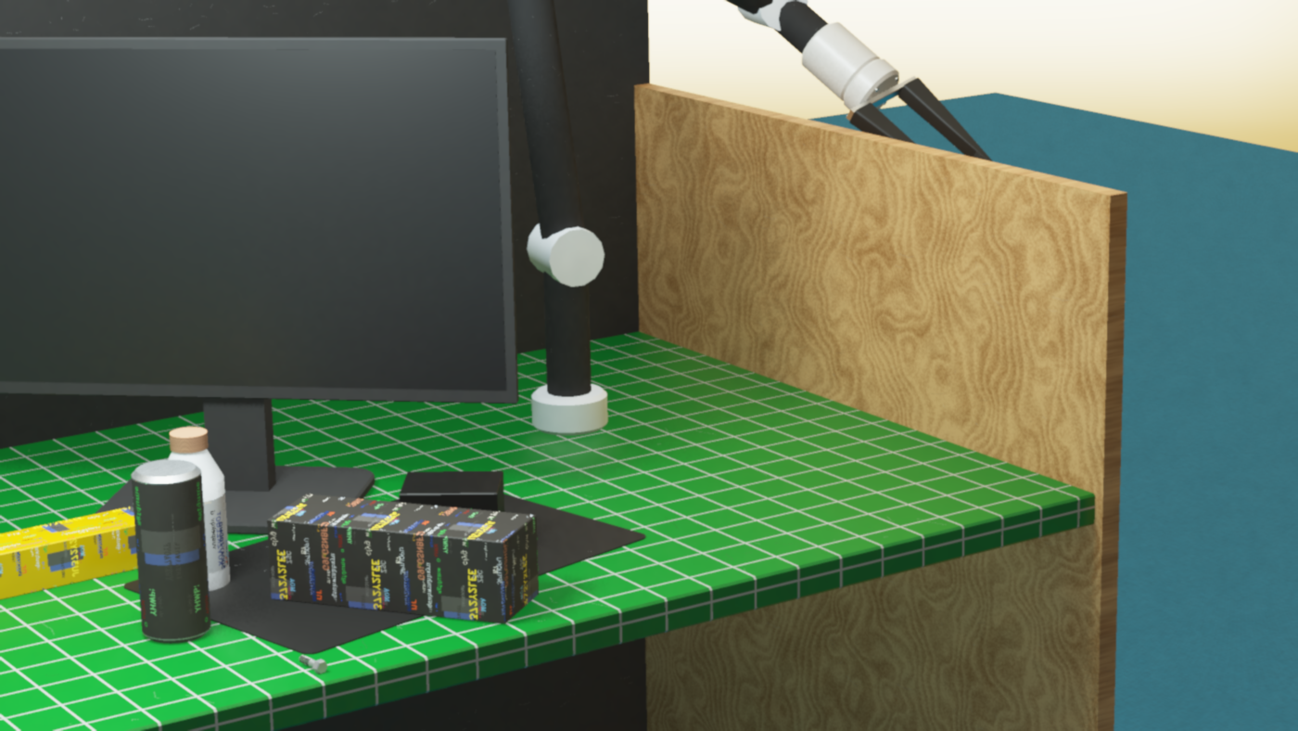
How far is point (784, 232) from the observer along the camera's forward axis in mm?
2852

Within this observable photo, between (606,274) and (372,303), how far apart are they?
24.90 inches

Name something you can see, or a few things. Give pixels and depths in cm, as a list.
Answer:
- monitor [257, 233]: 246.5 cm
- bolt [313, 663]: 213.9 cm

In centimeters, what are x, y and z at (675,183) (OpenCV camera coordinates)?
(2.8, -19.1, 300.2)

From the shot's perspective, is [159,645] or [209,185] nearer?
[159,645]

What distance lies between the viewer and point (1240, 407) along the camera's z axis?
5246 millimetres

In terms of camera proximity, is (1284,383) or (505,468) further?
(1284,383)

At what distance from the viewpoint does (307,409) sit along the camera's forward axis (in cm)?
283.3

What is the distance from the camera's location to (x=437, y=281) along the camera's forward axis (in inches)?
96.63

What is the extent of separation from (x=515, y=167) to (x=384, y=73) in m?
0.571

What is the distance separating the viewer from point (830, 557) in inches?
93.32

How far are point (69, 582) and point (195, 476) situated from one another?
0.224m

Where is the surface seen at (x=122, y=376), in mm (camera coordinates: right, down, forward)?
(-461, 9, 2516)

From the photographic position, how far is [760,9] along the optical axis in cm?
292.1

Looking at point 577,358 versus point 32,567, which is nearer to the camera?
point 32,567

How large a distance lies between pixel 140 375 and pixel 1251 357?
136.57 inches

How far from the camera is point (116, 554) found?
7.743 feet

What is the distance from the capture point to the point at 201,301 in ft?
8.163
